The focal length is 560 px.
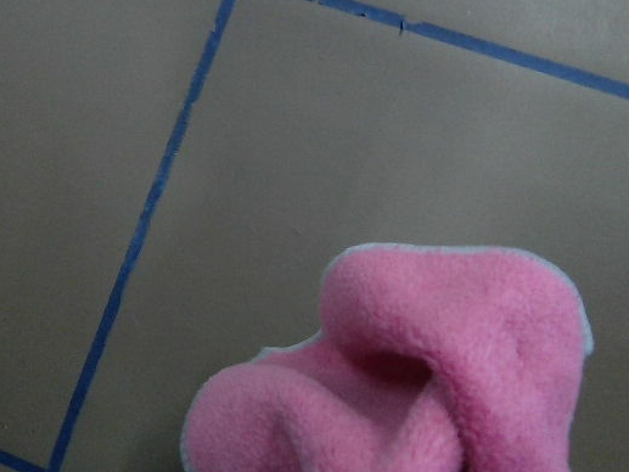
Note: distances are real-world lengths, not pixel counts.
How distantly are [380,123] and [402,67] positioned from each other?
0.04 meters

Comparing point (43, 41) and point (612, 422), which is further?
point (43, 41)

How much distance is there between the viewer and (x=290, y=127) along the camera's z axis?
39.8cm

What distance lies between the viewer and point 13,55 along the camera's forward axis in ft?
1.36

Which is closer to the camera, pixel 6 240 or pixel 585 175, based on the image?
pixel 585 175

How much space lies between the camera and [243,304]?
1.312ft

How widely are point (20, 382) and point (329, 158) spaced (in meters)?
0.28

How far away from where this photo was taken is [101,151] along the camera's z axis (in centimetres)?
40.8

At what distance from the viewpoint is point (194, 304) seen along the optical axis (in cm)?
40.2

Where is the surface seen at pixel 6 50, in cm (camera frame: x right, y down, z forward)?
(-23.4, -14.1, 41.4)

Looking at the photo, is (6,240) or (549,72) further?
(6,240)

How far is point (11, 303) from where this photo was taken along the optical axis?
0.41 m

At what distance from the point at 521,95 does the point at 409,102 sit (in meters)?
0.07

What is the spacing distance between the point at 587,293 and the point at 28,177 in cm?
40.5

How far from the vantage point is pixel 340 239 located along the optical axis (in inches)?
15.57

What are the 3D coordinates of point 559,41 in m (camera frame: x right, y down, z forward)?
(0.167, -0.133, 0.386)

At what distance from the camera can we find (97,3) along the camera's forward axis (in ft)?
1.34

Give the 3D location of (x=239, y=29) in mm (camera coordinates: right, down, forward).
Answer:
(-55, -150, 401)

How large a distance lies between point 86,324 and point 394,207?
9.36 inches

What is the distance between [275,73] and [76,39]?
154 mm

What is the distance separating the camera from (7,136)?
16.25 inches
